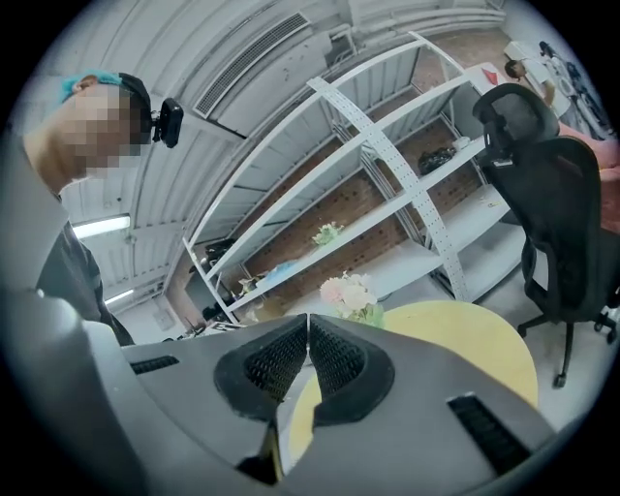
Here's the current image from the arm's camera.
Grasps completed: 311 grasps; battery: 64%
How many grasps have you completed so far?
311 grasps

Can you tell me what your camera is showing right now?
A fisheye view past my gripper shows a room with white metal shelves, flowers by a round yellow surface, a black office chair, and a person with a blurred face wearing a head-mounted device.

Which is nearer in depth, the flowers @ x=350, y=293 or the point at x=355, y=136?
the flowers @ x=350, y=293

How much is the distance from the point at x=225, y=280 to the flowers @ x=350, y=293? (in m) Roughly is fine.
about 2.4 m

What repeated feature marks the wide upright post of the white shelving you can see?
Holes

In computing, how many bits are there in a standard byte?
Eight bits

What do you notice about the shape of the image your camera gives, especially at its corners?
Round fisheye view with black corners

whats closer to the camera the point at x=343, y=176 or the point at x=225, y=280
the point at x=343, y=176

